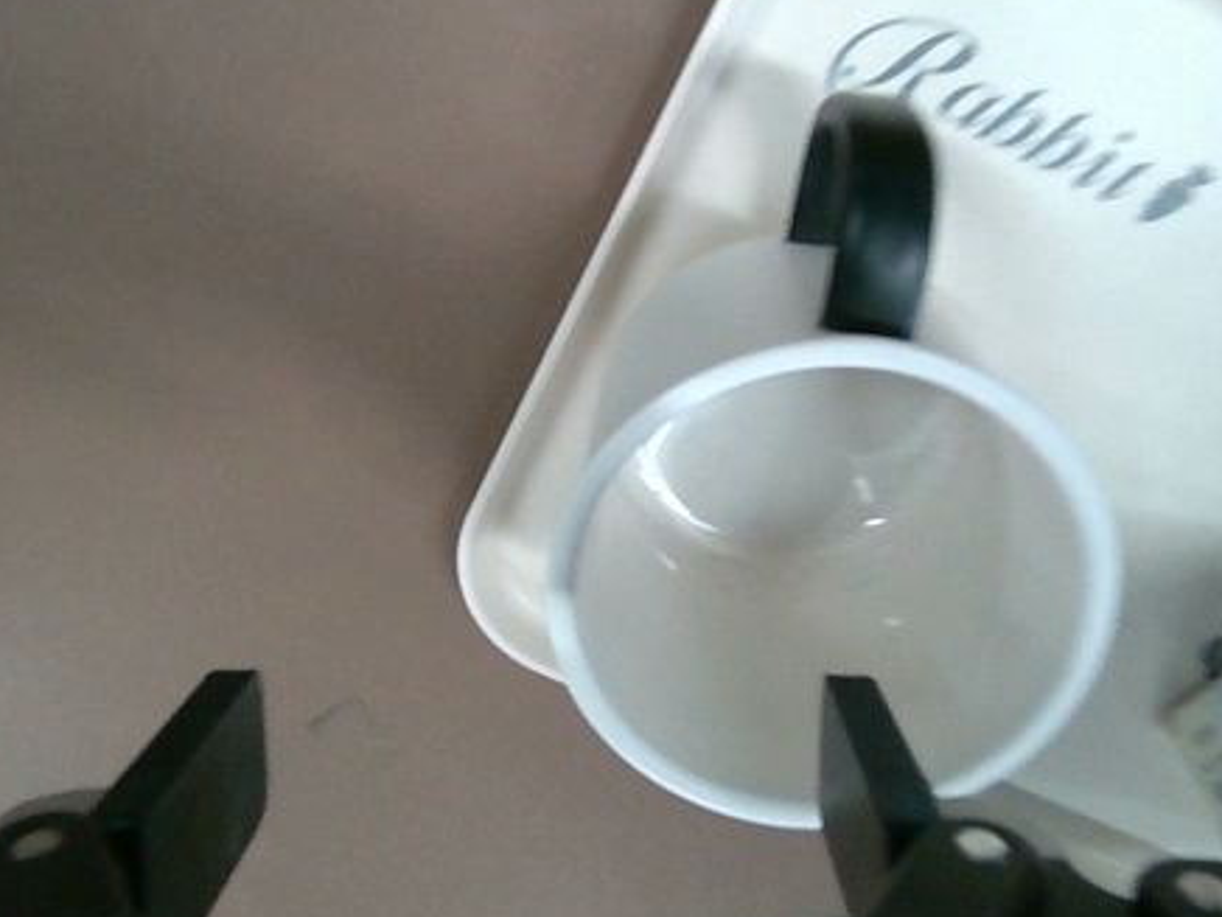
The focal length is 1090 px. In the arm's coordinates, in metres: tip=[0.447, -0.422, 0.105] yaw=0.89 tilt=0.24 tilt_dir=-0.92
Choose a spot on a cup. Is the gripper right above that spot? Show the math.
Cup: pixel (814, 497)
Going straight down, the gripper lands at: (556, 651)
Offset right in the image ≈ 0.054 m
Offset up in the image ≈ -0.011 m (as if seen from straight overhead; perspective puts the point's pixel above the landing spot)
Image right, in the arm's axes = (cos(yaw), sin(yaw)) = (cos(0.89), sin(0.89)) = (0.629, 0.777)
Image up, in the arm's axes = (-sin(yaw), cos(yaw)) = (-0.777, 0.629)
Move = offset right · image right + offset up · image up = 0.054 · (0.629, 0.777) + (-0.011) · (-0.777, 0.629) = (0.043, 0.035) m
Goal = tip + move = (0.447, -0.422) + (0.043, 0.035) = (0.490, -0.387) m
Distance to move = √(0.043² + 0.035²) = 0.055 m
Lined up (within 0.02 m)? 0.055 ≥ 0.02, so no
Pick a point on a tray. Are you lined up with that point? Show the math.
Tray: pixel (1220, 208)
Going straight down, the gripper lands at: (556, 651)
Offset right in the image ≈ 0.141 m
Offset up in the image ≈ 0.059 m
Image right, in the arm's axes = (cos(yaw), sin(yaw)) = (cos(0.89), sin(0.89)) = (0.629, 0.777)
Image up, in the arm's axes = (-sin(yaw), cos(yaw)) = (-0.777, 0.629)
Move = offset right · image right + offset up · image up = 0.141 · (0.629, 0.777) + 0.059 · (-0.777, 0.629) = (0.043, 0.147) m
Goal = tip + move = (0.447, -0.422) + (0.043, 0.147) = (0.490, -0.275) m
Distance to move = √(0.043² + 0.147²) = 0.153 m
Lined up (within 0.02 m)? 0.153 ≥ 0.02, so no
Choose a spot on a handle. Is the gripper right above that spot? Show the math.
Handle: pixel (864, 203)
Going straight down, the gripper lands at: (556, 651)
Offset right in the image ≈ 0.050 m
Offset up in the image ≈ 0.077 m
Image right, in the arm's axes = (cos(yaw), sin(yaw)) = (cos(0.89), sin(0.89)) = (0.629, 0.777)
Image up, in the arm's axes = (-sin(yaw), cos(yaw)) = (-0.777, 0.629)
Move = offset right · image right + offset up · image up = 0.050 · (0.629, 0.777) + 0.077 · (-0.777, 0.629) = (-0.028, 0.087) m
Goal = tip + move = (0.447, -0.422) + (-0.028, 0.087) = (0.419, -0.335) m
Distance to move = √((-0.028)² + 0.087²) = 0.091 m
Lined up (within 0.02 m)? 0.091 ≥ 0.02, so no
